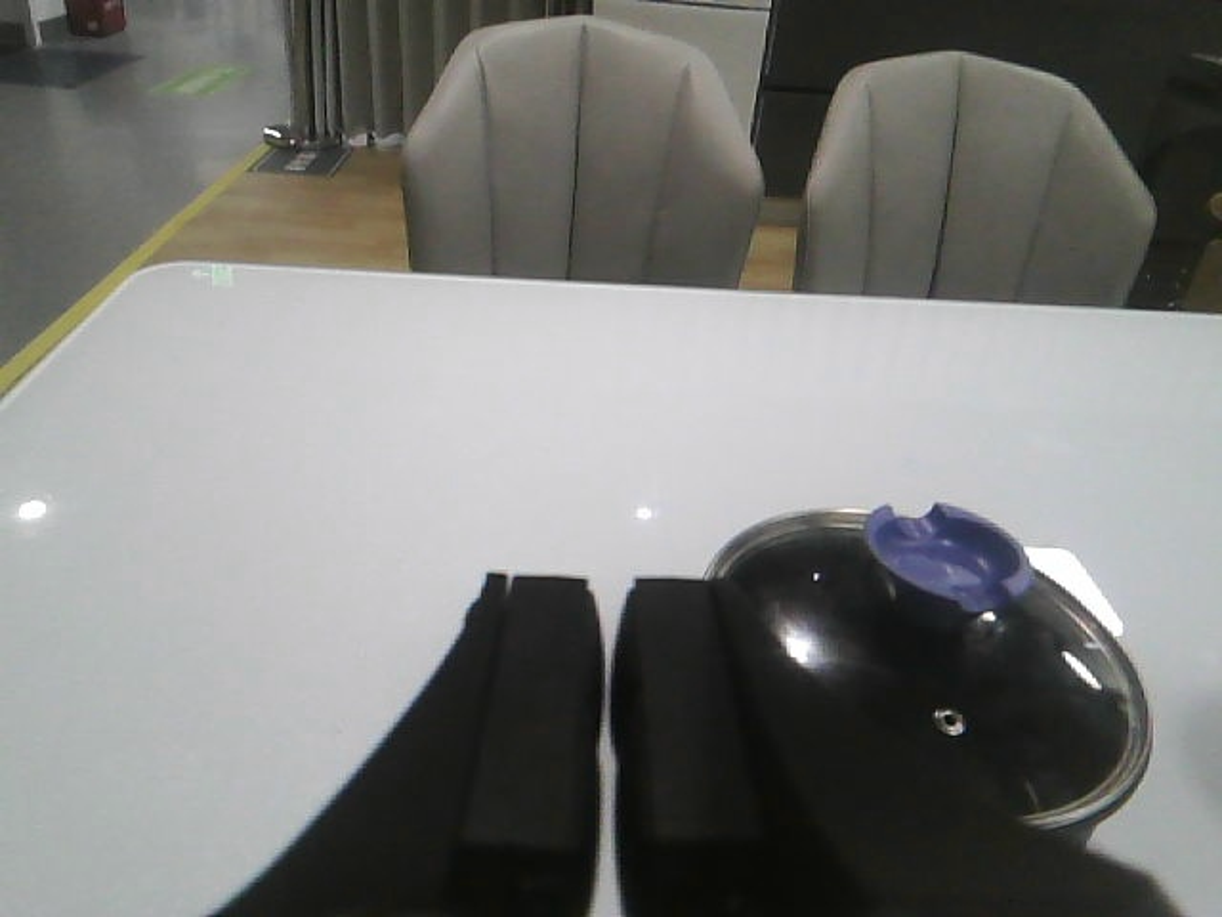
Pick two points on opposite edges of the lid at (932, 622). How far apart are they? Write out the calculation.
Actual size ~ 17.0 cm
Edges: (790, 516), (1138, 776)
Apparent size = sqrt((1138 - 790)**2 + (776 - 516)**2) = 434 px
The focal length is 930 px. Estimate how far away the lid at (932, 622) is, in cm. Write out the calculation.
Distance = focal length * actual size / apparent size = 930 * 17.0 / 434 = 36.4 cm
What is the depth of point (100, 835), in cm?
37.0
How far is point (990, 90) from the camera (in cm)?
132.0
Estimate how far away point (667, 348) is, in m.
0.794
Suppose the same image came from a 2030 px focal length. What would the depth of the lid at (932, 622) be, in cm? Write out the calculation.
Distance = focal length * actual size / apparent size = 2030 * 17.0 / 434 = 79.5 cm
